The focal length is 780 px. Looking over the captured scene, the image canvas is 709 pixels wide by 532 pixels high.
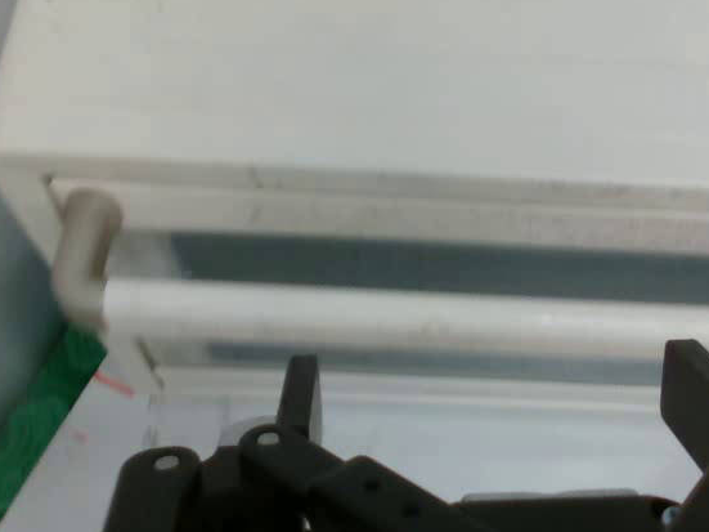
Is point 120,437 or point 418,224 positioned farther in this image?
point 120,437

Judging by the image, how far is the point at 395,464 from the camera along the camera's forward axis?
1.873 feet

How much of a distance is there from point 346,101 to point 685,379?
179 millimetres

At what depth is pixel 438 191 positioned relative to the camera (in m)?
0.298

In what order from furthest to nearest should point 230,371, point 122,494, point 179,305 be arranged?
point 230,371 > point 179,305 > point 122,494

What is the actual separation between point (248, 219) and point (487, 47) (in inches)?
4.67

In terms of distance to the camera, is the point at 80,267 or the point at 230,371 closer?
the point at 80,267

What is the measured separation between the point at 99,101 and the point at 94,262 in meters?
0.061

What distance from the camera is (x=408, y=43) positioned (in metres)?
0.317

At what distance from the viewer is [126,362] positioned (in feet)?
1.641

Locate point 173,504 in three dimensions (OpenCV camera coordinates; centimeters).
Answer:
(-2.7, 3.5, 11.6)

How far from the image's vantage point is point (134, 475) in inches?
4.90

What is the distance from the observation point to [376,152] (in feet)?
0.968

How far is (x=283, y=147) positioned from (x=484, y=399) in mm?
348

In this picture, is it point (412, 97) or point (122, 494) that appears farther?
point (412, 97)

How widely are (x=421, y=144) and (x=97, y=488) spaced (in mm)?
391

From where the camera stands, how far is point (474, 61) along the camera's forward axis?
1.029 feet

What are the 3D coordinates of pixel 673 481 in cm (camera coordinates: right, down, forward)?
(23.5, 15.9, 57.6)

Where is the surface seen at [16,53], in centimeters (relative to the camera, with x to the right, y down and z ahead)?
(-13.2, -8.3, 30.8)

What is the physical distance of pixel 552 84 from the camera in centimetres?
31.0

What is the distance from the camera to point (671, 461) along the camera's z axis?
0.583m

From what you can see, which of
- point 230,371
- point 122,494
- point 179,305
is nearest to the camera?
point 122,494

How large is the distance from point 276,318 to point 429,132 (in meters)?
0.092
